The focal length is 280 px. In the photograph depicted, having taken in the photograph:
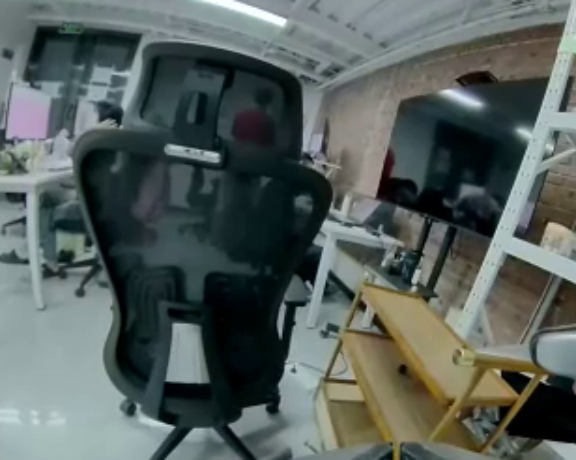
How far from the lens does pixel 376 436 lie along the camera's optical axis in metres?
0.993

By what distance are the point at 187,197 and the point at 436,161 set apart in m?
1.296

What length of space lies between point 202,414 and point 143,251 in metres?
0.433

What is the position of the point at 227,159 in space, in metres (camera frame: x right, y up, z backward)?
(-0.108, 0.123, -0.535)

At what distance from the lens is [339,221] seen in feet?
7.023

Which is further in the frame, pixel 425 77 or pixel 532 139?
pixel 425 77

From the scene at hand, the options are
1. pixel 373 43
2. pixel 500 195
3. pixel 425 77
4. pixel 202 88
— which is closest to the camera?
pixel 202 88

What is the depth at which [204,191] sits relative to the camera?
567mm

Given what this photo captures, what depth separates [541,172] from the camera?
75.3 centimetres

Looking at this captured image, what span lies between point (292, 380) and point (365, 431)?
19.24 inches

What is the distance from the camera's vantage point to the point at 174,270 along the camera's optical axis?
25.18 inches

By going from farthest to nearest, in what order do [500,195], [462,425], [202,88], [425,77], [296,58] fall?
[296,58] → [425,77] → [500,195] → [462,425] → [202,88]

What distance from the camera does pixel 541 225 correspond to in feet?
3.595

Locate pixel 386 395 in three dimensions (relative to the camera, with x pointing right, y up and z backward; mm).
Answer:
(283, -519, -747)

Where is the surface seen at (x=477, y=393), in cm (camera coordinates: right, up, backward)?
(40.5, -35.9, -45.4)

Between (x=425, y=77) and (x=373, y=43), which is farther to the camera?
(x=373, y=43)

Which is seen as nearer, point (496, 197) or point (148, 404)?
point (148, 404)

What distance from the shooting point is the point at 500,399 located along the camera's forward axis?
0.446 metres

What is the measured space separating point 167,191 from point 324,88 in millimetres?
4912

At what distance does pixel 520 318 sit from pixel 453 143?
1.010 meters

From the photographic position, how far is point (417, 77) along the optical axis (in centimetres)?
247.6

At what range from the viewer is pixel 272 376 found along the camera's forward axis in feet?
2.481

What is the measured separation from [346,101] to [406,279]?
3209 millimetres
